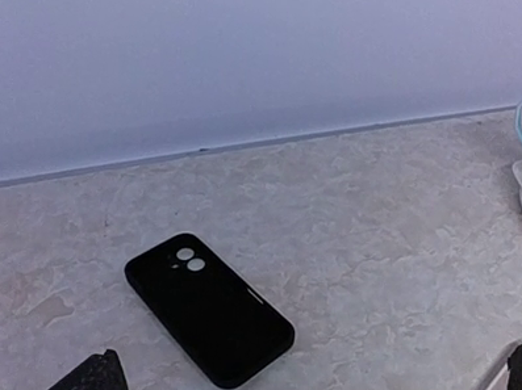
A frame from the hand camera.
Would telling the robot to swing its gripper leftward in the camera frame send it away from it or toward it, with respect to the black phone?
Answer:
toward it
If you push the black phone sideways from its left side, as seen from the camera, does it move toward the gripper or away from the gripper?
Answer:
toward the gripper
